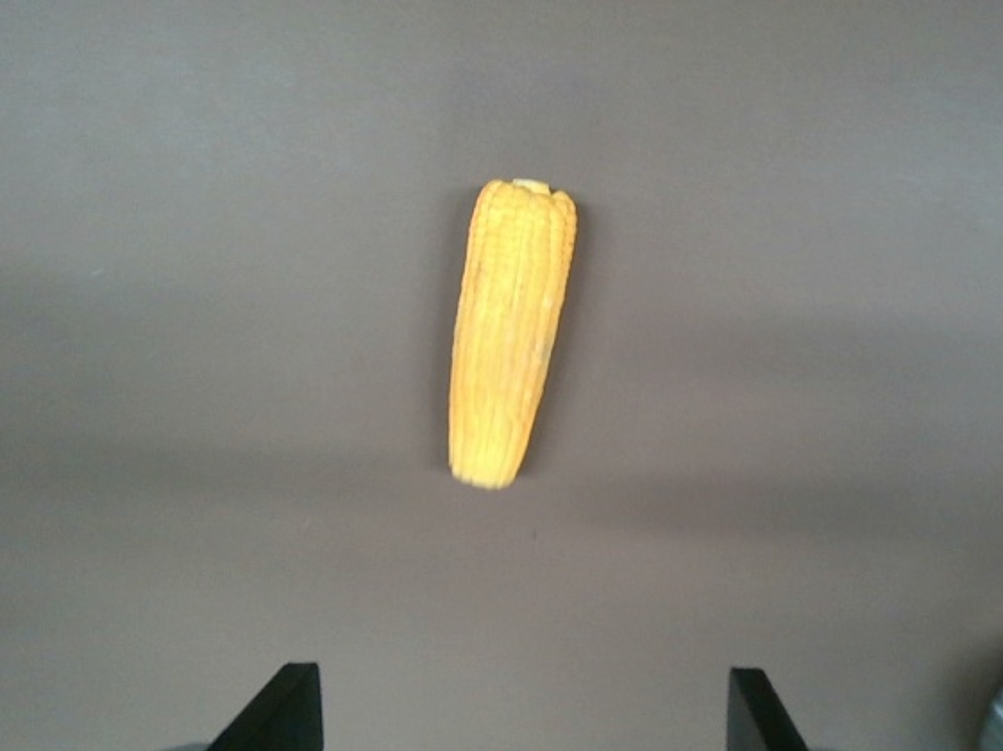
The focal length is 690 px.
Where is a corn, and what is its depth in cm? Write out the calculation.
Position in the image: (522, 227)
Endpoints: (476, 484), (531, 182)
Span in pixels = sqrt((531 - 476)^2 + (484 - 182)^2) = 307 px
Physical span ≈ 15.3 cm
Depth = focal length * physical span / span in pixels = 690 * 15.3 / 307 = 34.4 cm
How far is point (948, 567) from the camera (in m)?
0.420
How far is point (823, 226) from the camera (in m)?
0.359
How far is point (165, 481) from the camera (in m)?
0.400
